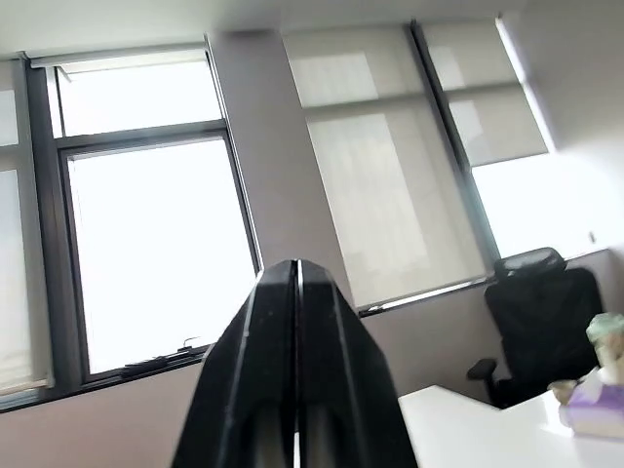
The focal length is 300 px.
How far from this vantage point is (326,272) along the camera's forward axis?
8.1 centimetres

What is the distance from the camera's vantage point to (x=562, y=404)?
0.713 metres

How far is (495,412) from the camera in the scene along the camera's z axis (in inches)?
29.70

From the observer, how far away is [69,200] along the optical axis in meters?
1.517

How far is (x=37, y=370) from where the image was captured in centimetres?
129.2

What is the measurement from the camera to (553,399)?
753mm

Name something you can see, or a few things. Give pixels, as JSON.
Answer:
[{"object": "windows", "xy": [157, 253]}]
